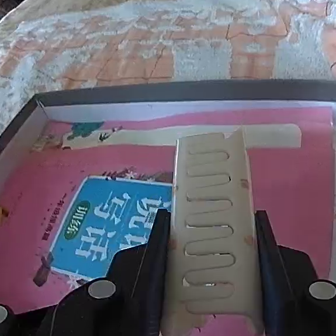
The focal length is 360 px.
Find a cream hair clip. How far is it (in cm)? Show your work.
Pixel: (213, 234)
Opposite edges: (171, 237), (255, 231)
Size in the image = sqrt((255 - 171)^2 + (237 - 231)^2) = 84 px
True size ≈ 2.5 cm
Depth = focal length * true size / size in the image = 360 * 2.5 / 84 = 10.7 cm
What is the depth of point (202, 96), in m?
0.291
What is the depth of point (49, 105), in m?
0.343
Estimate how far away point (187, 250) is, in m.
0.101
